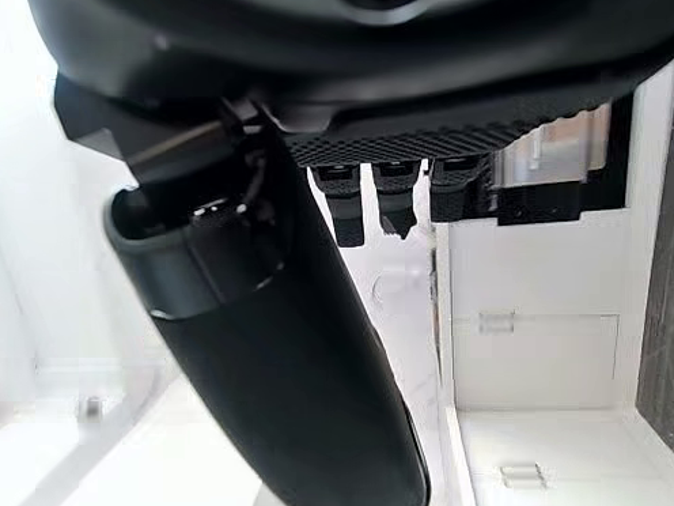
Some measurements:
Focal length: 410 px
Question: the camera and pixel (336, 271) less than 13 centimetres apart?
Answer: yep

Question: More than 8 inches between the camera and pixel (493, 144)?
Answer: nope

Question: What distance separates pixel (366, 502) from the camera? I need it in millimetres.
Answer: 76

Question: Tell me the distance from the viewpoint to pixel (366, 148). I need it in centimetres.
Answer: 9.1

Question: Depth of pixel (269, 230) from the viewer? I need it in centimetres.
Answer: 6.1

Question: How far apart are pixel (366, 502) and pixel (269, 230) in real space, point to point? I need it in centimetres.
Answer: 5.5

